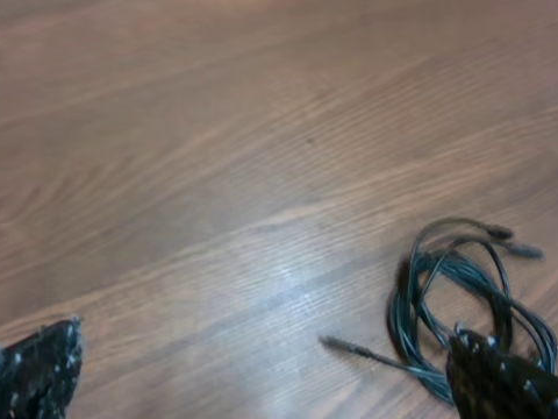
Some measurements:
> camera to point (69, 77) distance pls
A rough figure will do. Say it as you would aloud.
forty-three centimetres
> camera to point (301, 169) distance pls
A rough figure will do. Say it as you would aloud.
forty centimetres
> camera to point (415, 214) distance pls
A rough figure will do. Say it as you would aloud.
thirty-eight centimetres
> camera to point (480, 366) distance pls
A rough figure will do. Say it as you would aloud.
eight centimetres
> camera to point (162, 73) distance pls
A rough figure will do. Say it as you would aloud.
forty-four centimetres
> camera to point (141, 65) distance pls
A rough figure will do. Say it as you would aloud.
forty-four centimetres
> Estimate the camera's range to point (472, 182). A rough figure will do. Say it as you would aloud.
forty-one centimetres
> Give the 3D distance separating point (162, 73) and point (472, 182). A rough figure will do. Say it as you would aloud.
thirty-seven centimetres
